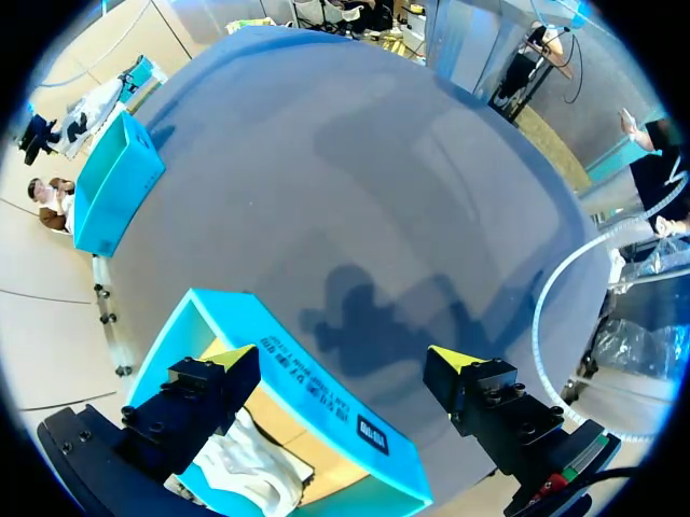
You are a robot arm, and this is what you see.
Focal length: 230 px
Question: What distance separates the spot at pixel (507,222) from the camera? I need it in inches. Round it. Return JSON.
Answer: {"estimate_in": 13}

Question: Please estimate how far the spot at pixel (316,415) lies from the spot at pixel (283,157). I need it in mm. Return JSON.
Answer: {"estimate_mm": 392}

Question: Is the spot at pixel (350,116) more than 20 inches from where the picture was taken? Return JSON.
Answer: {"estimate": false}

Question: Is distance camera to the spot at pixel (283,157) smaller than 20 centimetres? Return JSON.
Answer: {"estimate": false}

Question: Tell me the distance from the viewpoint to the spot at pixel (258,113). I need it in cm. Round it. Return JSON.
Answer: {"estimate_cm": 39}

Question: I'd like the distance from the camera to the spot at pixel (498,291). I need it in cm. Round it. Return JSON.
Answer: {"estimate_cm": 30}

